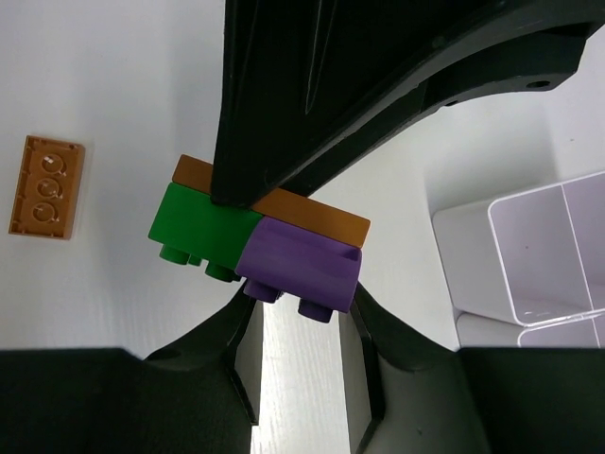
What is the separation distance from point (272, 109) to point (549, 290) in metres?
0.282

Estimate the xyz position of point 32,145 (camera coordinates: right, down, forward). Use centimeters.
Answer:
(-17.8, -5.6, 23.7)

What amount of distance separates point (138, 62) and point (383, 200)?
215mm

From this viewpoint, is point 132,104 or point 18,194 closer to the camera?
point 18,194

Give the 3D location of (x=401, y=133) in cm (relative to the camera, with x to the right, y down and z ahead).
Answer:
(8.1, -8.6, 32.6)

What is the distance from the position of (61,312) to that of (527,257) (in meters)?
0.345

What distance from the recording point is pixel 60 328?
0.791 ft

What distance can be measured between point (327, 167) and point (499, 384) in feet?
0.364

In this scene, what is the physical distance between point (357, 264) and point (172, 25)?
0.263m

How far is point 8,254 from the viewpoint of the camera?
0.235 m

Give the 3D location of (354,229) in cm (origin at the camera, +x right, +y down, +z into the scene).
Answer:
(1.4, -0.1, 11.4)

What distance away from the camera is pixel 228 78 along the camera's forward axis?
99 mm

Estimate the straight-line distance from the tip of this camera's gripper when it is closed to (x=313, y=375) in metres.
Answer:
0.167

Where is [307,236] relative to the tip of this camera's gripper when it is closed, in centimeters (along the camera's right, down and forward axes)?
(0.2, -2.0, -4.0)

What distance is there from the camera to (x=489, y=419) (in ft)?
0.110

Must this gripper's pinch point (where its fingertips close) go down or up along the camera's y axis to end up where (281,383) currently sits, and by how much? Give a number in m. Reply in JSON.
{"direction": "down", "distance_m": 0.094}

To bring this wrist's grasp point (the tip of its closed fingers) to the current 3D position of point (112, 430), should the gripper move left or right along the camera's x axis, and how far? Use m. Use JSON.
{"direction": "left", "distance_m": 0.016}

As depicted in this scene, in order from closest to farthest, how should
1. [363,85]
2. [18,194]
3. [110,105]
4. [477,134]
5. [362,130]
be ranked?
[363,85] → [362,130] → [18,194] → [110,105] → [477,134]

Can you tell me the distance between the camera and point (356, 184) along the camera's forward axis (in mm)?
310

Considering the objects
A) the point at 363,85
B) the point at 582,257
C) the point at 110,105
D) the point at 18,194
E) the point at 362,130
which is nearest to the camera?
the point at 363,85

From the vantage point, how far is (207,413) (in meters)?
0.055

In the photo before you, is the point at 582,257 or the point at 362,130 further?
the point at 582,257

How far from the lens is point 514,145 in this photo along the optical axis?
36.3cm

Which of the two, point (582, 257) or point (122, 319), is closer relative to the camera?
point (122, 319)

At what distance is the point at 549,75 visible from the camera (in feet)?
0.406

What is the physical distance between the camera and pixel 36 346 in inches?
9.30

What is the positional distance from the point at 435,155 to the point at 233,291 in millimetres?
213
